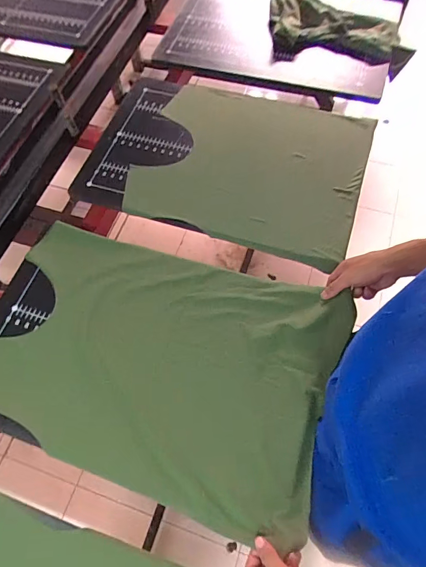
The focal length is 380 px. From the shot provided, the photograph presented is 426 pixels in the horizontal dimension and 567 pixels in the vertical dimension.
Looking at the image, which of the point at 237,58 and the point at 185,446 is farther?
the point at 237,58

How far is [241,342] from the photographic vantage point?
653 millimetres

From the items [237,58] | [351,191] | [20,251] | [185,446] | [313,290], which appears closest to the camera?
[185,446]

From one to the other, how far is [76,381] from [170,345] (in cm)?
17.5

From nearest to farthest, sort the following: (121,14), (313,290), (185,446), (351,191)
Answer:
1. (185,446)
2. (313,290)
3. (351,191)
4. (121,14)

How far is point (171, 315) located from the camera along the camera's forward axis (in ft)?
2.220

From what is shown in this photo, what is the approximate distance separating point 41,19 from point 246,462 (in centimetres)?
120.2

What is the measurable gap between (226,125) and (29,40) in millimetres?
560

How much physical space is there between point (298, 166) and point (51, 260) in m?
0.886

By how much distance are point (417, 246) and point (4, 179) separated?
0.808 m

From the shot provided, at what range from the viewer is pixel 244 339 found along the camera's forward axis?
2.150 ft

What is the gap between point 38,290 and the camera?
69.2cm

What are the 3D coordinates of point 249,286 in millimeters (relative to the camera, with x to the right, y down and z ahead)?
(66, 7, 687)

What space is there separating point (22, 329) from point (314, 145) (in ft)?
3.294

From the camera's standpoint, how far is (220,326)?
0.666 meters

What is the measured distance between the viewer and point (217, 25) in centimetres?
105.7

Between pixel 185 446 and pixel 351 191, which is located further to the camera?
pixel 351 191

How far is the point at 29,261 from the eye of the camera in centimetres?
73.6

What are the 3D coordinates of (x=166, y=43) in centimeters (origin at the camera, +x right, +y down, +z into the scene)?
(-11.8, -60.7, 98.7)

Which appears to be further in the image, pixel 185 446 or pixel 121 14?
pixel 121 14

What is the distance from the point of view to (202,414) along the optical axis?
2.008ft

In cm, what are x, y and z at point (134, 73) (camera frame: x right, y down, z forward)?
(-37.1, -98.0, 180.8)

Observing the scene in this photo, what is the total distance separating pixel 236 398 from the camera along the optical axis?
619 millimetres
